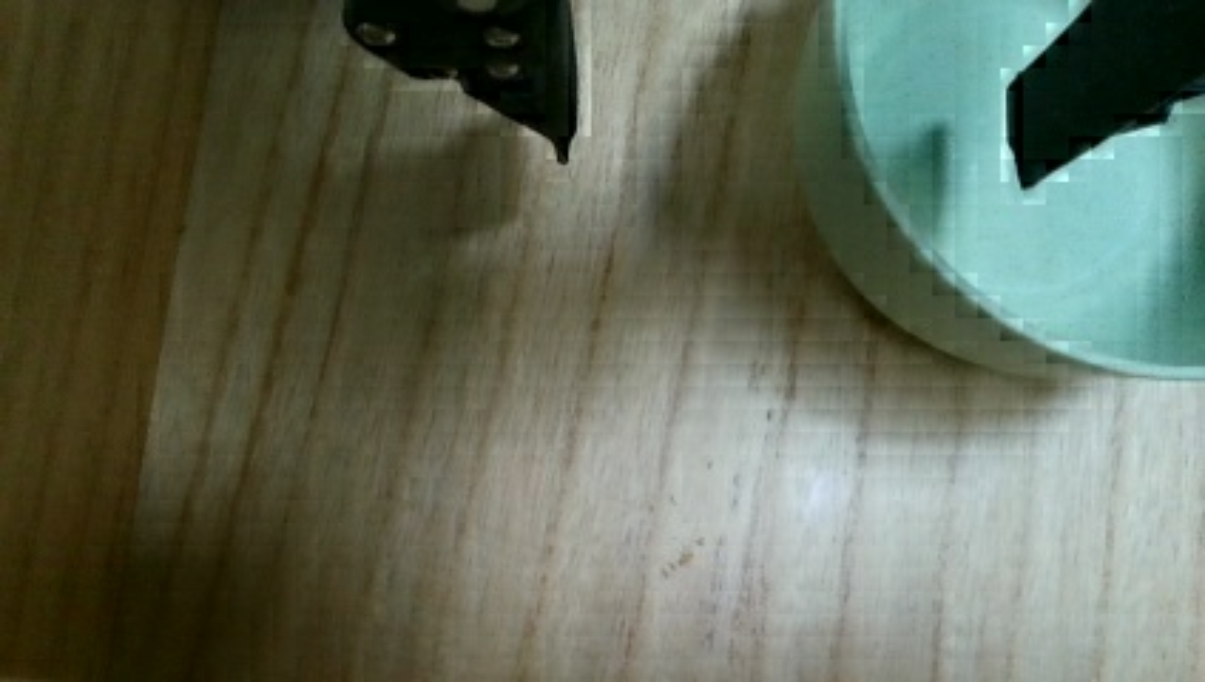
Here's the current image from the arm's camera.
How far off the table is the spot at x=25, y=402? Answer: roughly 41 millimetres
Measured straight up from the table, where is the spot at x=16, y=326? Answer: roughly 47 millimetres
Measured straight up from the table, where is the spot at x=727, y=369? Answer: roughly 0 millimetres
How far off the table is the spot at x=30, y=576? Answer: roughly 32 millimetres
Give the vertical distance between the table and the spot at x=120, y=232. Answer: roughly 23 millimetres
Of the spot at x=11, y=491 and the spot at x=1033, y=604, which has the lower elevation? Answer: the spot at x=1033, y=604
